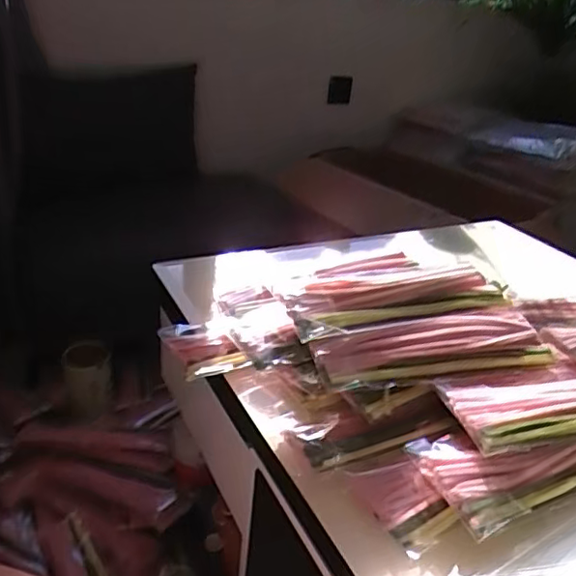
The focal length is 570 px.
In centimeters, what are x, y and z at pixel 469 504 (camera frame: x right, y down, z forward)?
(15.6, 18.7, 49.6)

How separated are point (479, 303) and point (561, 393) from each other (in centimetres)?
15.1

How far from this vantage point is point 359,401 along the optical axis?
58.1 centimetres

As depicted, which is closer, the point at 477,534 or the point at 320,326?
the point at 477,534

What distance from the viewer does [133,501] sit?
3.377ft

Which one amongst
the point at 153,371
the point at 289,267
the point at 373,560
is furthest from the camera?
the point at 153,371

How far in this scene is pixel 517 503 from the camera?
51.1cm

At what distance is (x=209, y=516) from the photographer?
39.51 inches

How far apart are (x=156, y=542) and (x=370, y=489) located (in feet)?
2.15

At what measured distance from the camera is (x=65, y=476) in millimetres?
1089

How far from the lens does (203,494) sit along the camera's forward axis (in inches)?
39.65

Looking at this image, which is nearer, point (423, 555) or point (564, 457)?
point (423, 555)

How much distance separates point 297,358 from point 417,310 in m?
0.17

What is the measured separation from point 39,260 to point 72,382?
286 mm

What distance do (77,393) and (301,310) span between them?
2.900 ft

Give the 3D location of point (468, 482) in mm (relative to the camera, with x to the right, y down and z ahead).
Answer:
(161, 174, 513)

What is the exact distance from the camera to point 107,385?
1.31 m

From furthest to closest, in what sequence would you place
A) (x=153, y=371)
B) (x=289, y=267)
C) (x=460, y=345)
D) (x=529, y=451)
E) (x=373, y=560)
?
(x=153, y=371)
(x=289, y=267)
(x=460, y=345)
(x=529, y=451)
(x=373, y=560)

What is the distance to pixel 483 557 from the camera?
47.5 centimetres

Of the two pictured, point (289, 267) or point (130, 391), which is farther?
point (130, 391)

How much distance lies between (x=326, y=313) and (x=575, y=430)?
0.919 feet

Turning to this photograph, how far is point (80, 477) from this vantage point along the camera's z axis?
3.535 ft

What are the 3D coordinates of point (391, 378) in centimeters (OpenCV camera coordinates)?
(10.8, 9.4, 59.9)
